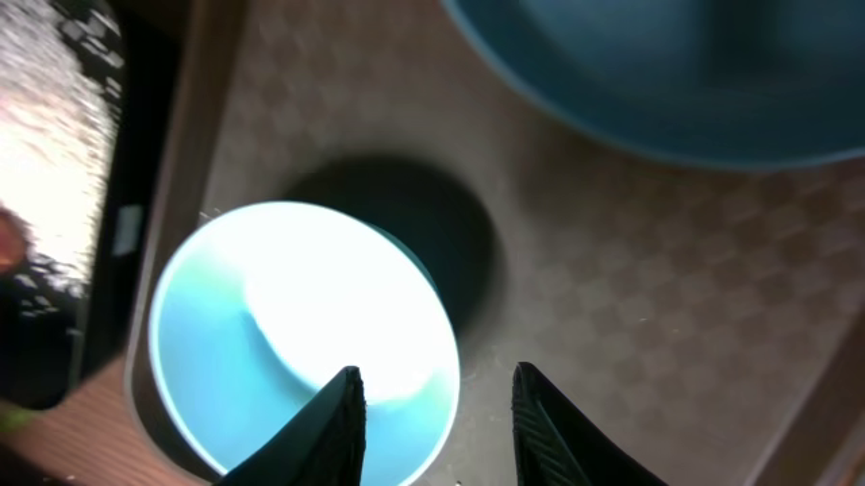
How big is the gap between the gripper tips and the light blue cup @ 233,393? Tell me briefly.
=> The fingertips are 0.133 metres from the light blue cup @ 233,393.
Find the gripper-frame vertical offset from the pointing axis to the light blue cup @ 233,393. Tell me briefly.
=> Shift 0.069 metres down.
